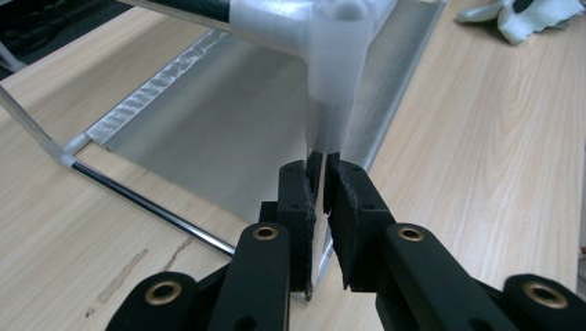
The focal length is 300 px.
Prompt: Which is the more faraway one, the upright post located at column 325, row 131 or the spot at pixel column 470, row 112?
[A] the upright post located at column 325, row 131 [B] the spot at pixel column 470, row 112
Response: [B] the spot at pixel column 470, row 112

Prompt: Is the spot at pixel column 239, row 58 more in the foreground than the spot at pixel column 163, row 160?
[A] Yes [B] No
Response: [B] No

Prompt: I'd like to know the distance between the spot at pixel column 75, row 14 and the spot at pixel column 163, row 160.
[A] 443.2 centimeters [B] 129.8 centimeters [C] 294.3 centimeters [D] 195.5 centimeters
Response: [D] 195.5 centimeters

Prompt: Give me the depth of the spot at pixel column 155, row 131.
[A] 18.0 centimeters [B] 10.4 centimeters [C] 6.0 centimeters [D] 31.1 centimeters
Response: [D] 31.1 centimeters

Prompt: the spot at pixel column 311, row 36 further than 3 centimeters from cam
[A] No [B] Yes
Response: [B] Yes

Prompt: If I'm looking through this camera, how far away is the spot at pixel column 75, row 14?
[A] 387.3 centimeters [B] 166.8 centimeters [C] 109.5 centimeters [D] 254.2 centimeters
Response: [B] 166.8 centimeters

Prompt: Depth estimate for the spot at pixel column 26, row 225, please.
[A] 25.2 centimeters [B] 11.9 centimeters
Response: [A] 25.2 centimeters

